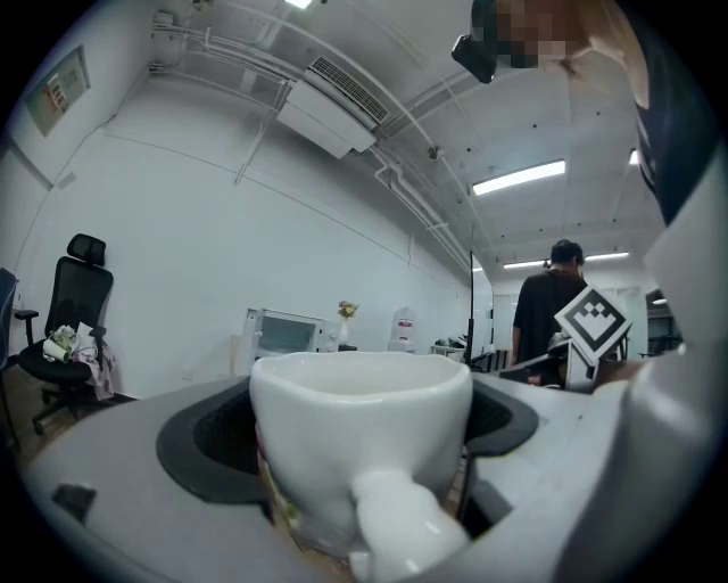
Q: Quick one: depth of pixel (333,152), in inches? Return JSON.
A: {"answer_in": 67.6}
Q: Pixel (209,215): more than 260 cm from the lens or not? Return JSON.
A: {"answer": false}
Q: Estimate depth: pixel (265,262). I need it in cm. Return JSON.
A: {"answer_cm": 143.0}
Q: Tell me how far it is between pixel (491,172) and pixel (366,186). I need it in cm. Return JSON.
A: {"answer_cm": 221.7}
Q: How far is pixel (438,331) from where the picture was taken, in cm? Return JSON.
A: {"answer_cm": 358.3}
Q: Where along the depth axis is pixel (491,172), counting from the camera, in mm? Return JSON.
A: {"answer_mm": 2194}
